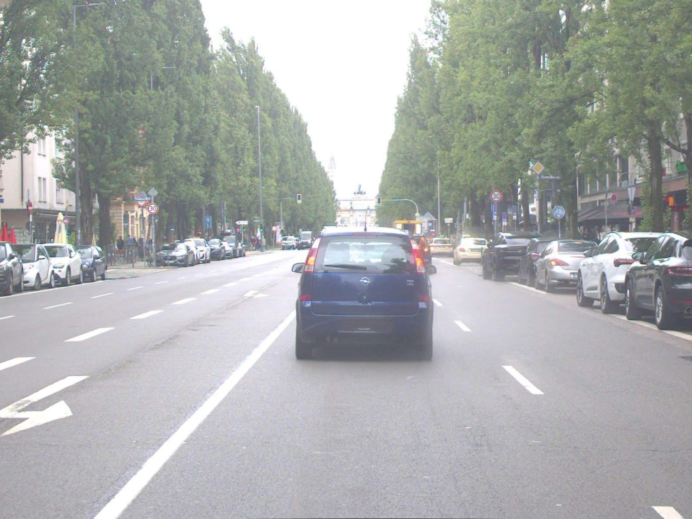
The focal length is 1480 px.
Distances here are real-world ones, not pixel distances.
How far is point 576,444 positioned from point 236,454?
2.51 m

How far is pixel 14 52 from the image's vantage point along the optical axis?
5912 centimetres

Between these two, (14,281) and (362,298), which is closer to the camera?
(362,298)

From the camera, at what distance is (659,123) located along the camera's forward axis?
47.1 meters

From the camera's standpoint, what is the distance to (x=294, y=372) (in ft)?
54.0

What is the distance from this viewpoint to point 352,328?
1675 cm

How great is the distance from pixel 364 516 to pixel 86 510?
4.99ft

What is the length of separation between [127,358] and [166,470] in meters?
8.88

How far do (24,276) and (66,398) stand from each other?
1225 inches

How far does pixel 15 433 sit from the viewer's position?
36.5ft

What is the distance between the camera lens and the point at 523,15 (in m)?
78.5

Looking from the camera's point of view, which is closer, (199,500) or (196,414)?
(199,500)

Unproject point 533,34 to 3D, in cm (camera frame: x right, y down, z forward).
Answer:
(942, -1127, 7447)

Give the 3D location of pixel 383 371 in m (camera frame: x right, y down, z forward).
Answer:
(0.42, 1.25, 16.54)

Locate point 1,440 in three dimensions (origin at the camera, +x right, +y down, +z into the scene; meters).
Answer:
(-2.51, 1.31, 10.86)

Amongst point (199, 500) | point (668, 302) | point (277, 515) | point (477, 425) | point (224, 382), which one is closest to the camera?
point (277, 515)

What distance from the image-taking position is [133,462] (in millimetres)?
9810

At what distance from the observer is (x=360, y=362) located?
58.5 ft

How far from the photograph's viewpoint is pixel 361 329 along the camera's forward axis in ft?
56.0

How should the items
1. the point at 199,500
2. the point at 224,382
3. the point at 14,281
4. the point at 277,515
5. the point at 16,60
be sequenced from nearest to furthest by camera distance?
the point at 277,515, the point at 199,500, the point at 224,382, the point at 14,281, the point at 16,60

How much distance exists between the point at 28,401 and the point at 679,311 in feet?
42.8

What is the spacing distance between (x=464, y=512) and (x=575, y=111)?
46.8 m
